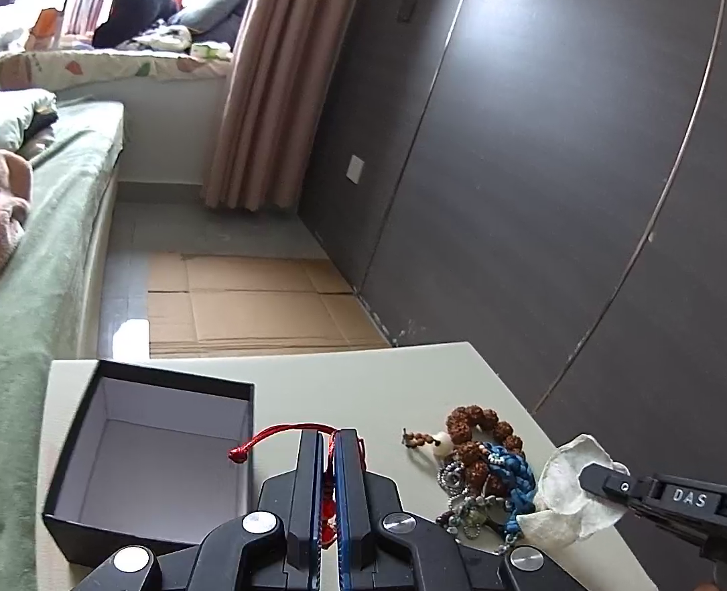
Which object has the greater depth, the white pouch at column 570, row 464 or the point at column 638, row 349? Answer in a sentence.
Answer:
The point at column 638, row 349 is deeper.
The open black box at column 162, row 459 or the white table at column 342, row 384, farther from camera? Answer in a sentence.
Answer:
That would be the white table.
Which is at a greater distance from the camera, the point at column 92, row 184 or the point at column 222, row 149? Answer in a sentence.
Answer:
The point at column 222, row 149 is the farther one.
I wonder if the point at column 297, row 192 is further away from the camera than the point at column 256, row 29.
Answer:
Yes.
